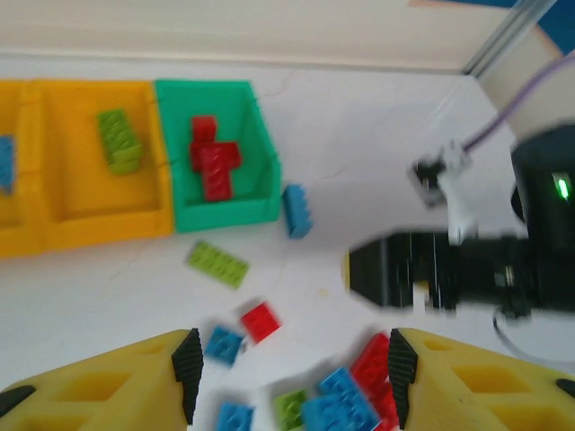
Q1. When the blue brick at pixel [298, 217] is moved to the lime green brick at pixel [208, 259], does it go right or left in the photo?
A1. left

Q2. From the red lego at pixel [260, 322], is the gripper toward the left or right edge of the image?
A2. right

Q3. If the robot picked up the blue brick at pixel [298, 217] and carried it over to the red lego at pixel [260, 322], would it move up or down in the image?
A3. down

